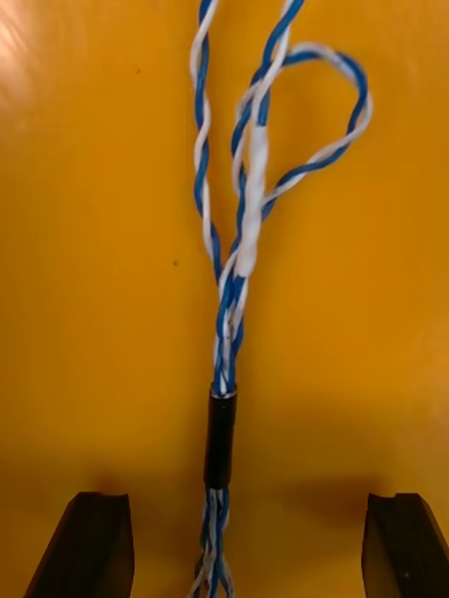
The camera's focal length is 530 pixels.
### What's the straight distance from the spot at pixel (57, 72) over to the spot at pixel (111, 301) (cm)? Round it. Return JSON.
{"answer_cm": 4}

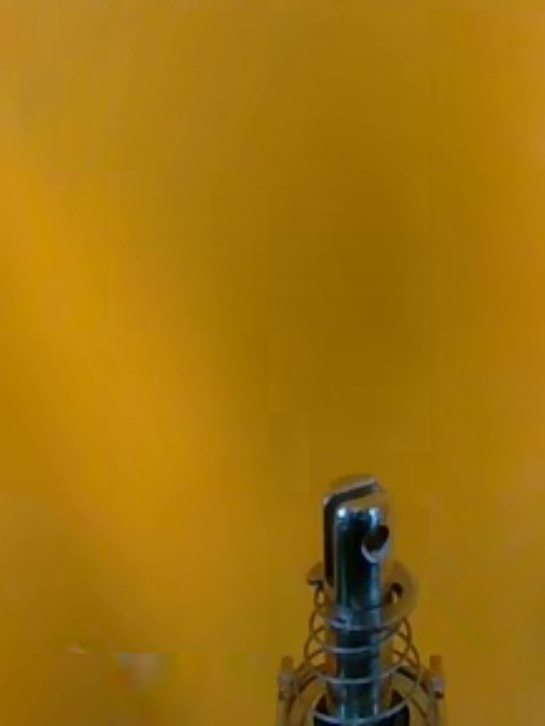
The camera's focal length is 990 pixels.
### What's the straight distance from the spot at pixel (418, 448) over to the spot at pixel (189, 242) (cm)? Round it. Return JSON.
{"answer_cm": 4}

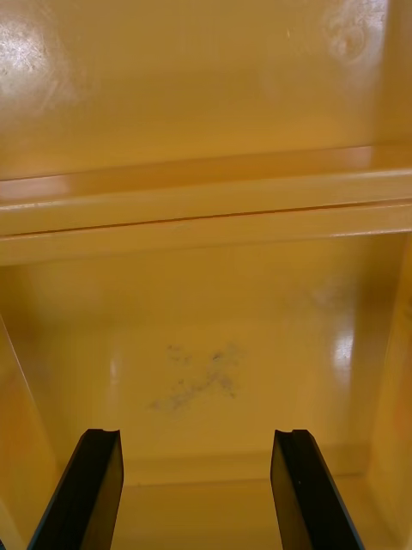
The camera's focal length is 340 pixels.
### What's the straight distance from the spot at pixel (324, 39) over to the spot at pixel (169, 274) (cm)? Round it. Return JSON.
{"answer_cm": 17}

